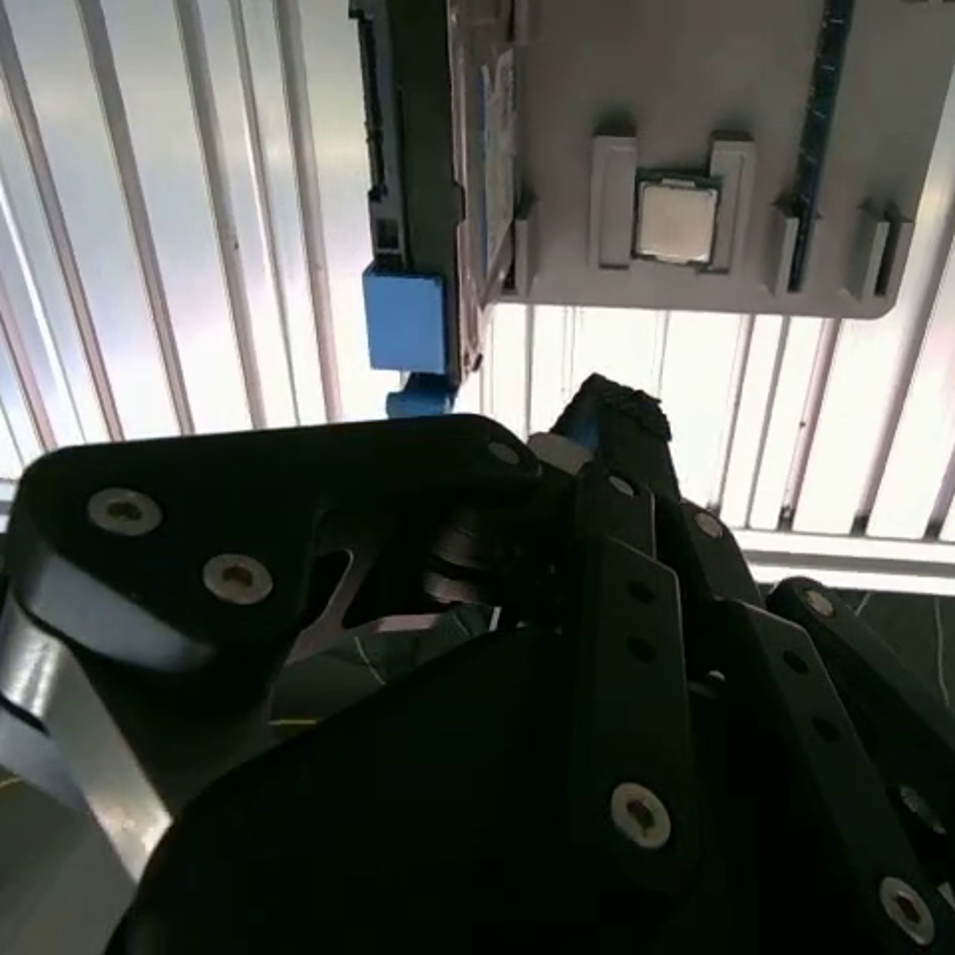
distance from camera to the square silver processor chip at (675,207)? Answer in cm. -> 32.4
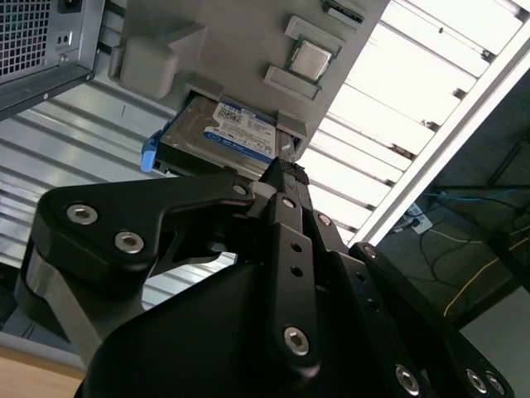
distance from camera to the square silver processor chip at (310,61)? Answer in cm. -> 31.2
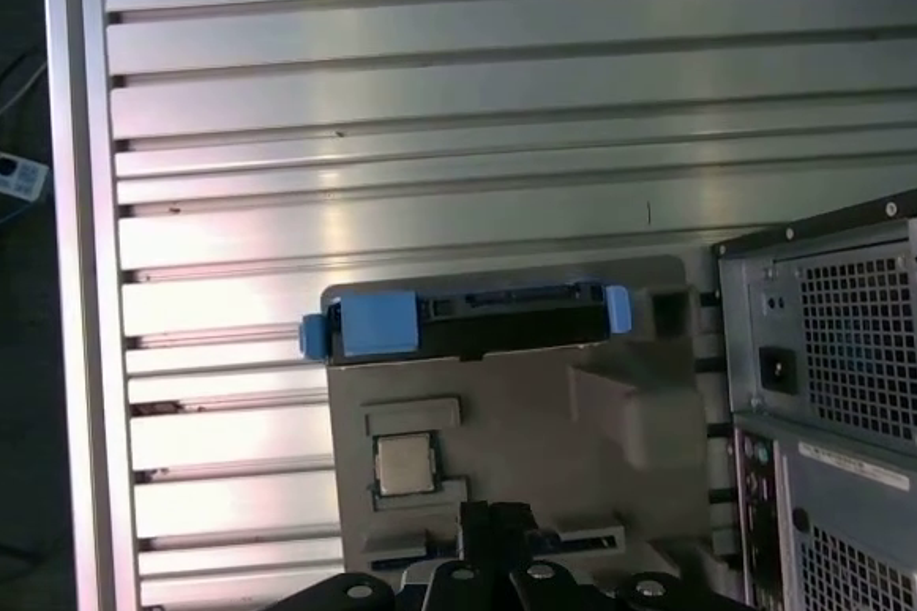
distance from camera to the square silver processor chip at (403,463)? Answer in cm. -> 35.6
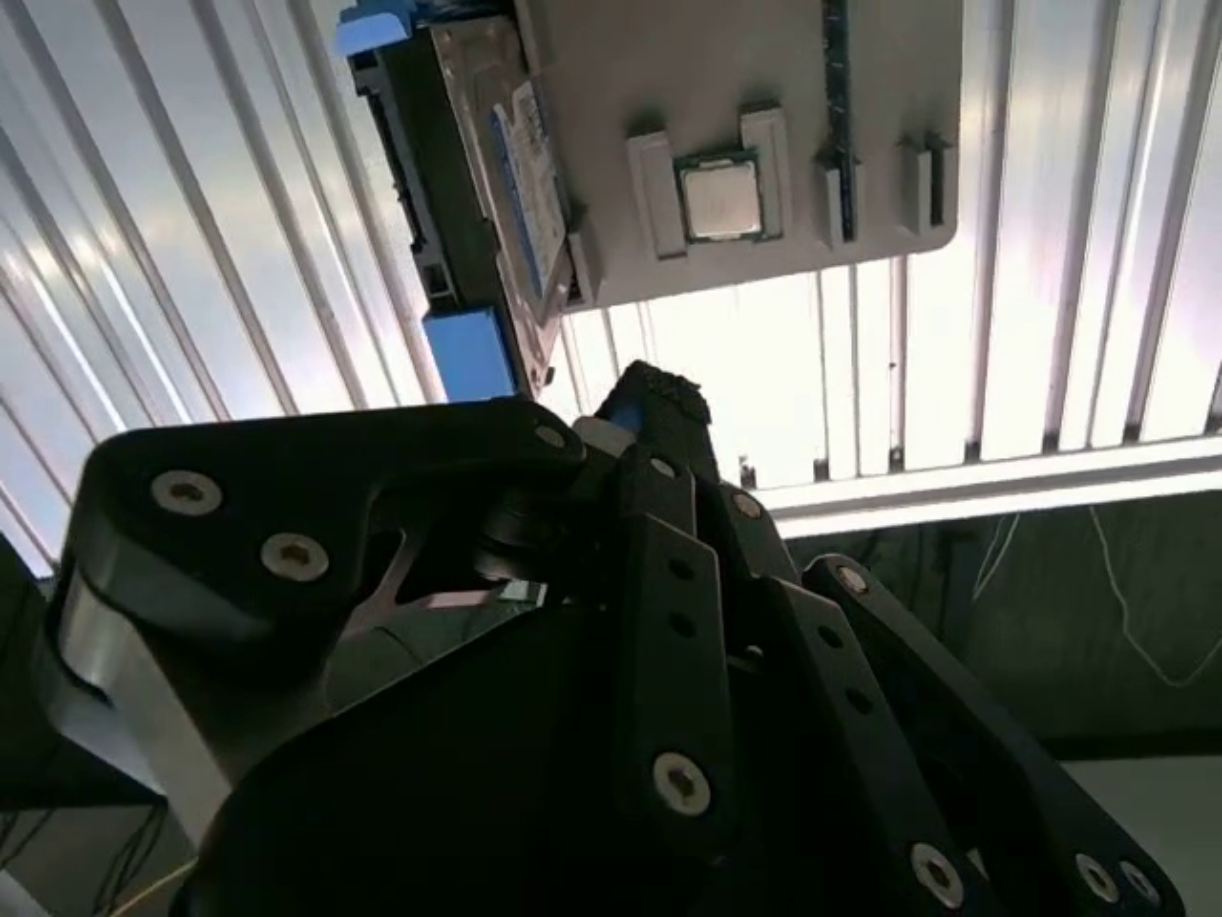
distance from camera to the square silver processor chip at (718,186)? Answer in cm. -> 32.2
